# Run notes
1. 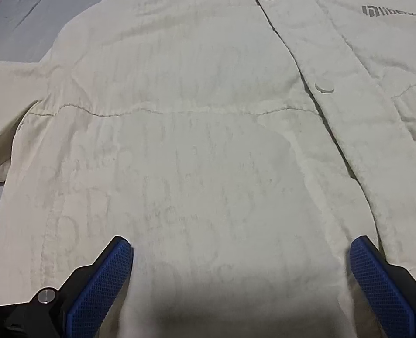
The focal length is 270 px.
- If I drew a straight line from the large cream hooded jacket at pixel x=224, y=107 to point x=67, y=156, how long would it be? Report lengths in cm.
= 10.4
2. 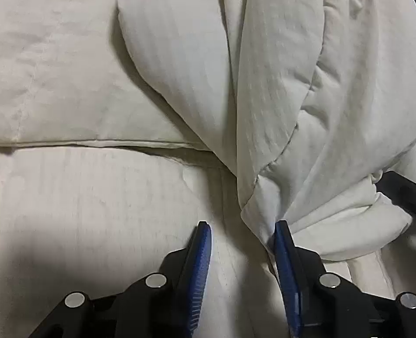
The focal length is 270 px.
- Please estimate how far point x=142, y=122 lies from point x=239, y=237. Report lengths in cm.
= 7.3
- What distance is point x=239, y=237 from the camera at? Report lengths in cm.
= 12.8
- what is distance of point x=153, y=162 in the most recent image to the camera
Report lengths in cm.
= 13.1
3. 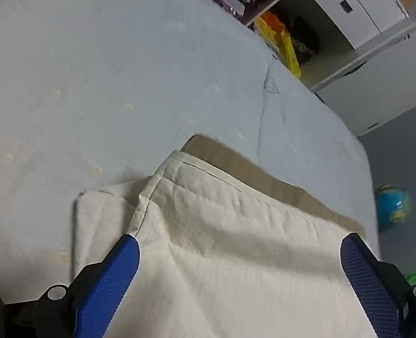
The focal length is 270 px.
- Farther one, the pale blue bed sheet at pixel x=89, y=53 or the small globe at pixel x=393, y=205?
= small globe
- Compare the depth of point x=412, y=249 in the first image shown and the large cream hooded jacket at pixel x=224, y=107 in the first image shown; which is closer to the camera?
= point x=412, y=249 in the first image shown
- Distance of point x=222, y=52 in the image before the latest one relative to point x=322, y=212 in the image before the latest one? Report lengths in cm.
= 8.9
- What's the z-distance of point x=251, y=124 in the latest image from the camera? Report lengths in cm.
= 56.3
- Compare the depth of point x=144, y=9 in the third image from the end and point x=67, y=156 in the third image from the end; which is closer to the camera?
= point x=67, y=156 in the third image from the end
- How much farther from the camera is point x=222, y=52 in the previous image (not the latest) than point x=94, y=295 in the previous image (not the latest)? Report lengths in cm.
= 2.1
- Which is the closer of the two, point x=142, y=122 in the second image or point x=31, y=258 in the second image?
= point x=31, y=258 in the second image
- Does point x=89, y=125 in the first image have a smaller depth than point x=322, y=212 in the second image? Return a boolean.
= false
